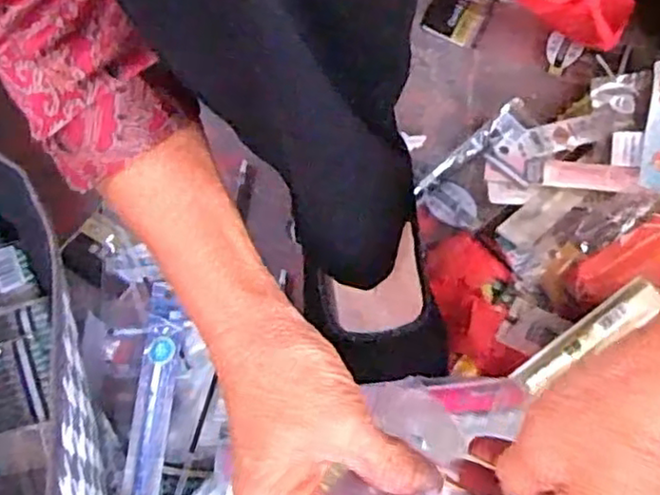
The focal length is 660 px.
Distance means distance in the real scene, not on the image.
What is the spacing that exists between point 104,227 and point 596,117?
382mm

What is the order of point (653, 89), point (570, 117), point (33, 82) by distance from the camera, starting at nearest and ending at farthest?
point (33, 82)
point (653, 89)
point (570, 117)

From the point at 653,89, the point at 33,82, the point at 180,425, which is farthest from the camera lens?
the point at 653,89

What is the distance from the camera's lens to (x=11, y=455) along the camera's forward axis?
36.7cm

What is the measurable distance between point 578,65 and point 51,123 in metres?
0.44

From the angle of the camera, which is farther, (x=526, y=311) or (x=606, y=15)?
(x=606, y=15)

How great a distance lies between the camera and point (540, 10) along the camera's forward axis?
54.5 centimetres

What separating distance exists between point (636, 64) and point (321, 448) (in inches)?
18.70

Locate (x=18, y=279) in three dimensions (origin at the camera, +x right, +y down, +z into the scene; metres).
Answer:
(-0.192, 0.020, 0.409)

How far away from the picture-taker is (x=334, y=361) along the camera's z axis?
26.9 cm

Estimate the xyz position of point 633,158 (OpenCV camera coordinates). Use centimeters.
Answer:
(22.5, -6.6, 49.1)

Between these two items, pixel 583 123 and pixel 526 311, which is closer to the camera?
pixel 526 311

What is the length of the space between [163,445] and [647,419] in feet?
0.98

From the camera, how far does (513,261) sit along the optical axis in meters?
0.48

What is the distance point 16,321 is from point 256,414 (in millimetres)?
210

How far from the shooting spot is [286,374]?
10.10 inches

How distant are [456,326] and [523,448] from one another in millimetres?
221

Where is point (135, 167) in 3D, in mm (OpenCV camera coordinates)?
(-80, -33, 271)

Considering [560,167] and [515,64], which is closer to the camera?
[560,167]

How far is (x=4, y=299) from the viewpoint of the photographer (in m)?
0.40

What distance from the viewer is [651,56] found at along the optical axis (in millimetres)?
567

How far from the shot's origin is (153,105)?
0.893ft

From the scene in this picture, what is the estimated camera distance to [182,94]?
11.33 inches
